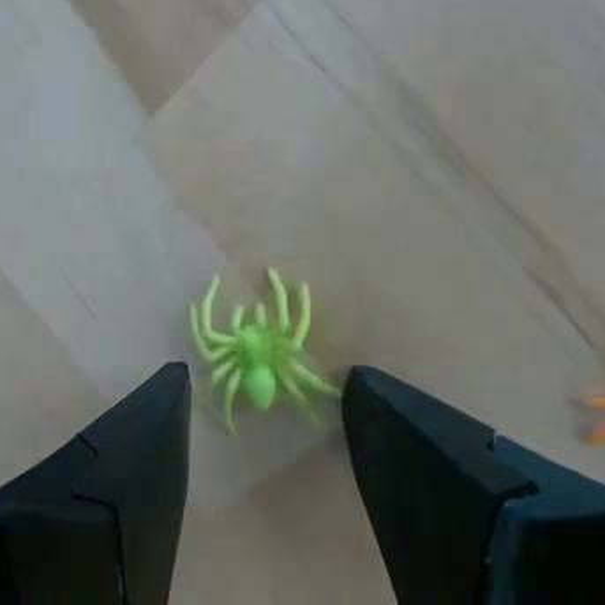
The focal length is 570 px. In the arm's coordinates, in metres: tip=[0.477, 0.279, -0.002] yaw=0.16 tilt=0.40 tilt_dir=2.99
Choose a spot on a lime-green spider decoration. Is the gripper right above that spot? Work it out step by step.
Lime-green spider decoration: pixel (253, 355)
Going straight down, the gripper lands at: (275, 384)
Gap right in the image ≈ -0.004 m
Gap up in the image ≈ 0.006 m
Image right, in the arm's axes = (cos(yaw), sin(yaw)) = (cos(0.16), sin(0.16)) = (0.987, 0.159)
Image up, in the arm's axes = (-sin(yaw), cos(yaw)) = (-0.159, 0.987)
Move = gap right · image right + gap up · image up = -0.004 · (0.987, 0.159) + 0.006 · (-0.159, 0.987) = (-0.005, 0.005) m
Target = tip + move = (0.477, 0.279) + (-0.005, 0.005) = (0.472, 0.284) m
Length of the move = √((-0.005)² + 0.005²) = 0.007 m
Lined up (within 0.02 m)? 0.007 < 0.02, so yes
